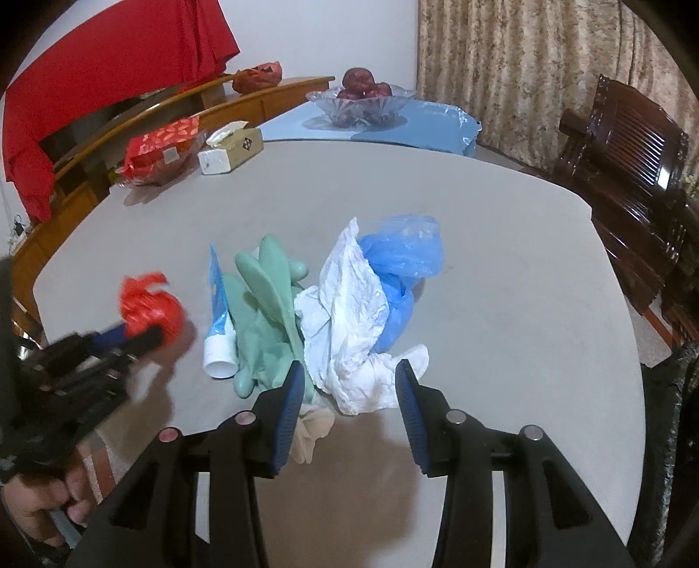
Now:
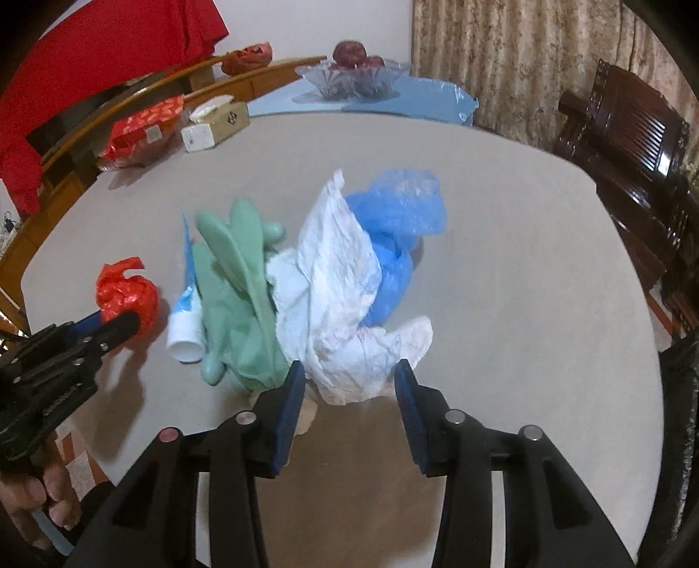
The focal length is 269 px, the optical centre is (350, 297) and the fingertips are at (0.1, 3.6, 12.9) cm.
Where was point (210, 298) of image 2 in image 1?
[243, 324]
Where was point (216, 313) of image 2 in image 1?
[249, 338]
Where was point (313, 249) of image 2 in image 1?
[333, 288]
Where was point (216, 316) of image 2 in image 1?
[250, 340]
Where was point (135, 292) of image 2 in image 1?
[160, 306]
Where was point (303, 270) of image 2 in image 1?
[324, 305]
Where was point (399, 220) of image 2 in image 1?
[404, 264]
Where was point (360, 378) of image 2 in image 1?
[370, 393]
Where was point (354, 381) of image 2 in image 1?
[366, 395]
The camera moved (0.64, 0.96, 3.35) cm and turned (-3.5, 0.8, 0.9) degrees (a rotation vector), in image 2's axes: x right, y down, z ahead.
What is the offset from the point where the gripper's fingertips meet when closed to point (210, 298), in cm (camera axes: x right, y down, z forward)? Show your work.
In image 1: (243, 324)
Lens distortion: too large to triangulate
Depth: about 14.8 cm
Right of the camera: about -8.5 cm
Down from the camera: about 0.0 cm
Offset = (right, down, depth) - fingertips = (-8.5, 0.0, 14.8) - (0.1, 3.6, 12.9) = (-8.6, -3.6, 1.9) cm
Between the fingers? no
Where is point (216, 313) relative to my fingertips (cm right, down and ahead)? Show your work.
In image 1: (249, 338)
Lens distortion: too large to triangulate
Depth: about 14.2 cm
Right of the camera: about -7.8 cm
Down from the camera: about 1.0 cm
Offset = (right, down, depth) - fingertips = (-7.8, 1.0, 14.2) - (0.1, 3.6, 12.9) = (-7.9, -2.6, 1.3) cm
Between the fingers? no
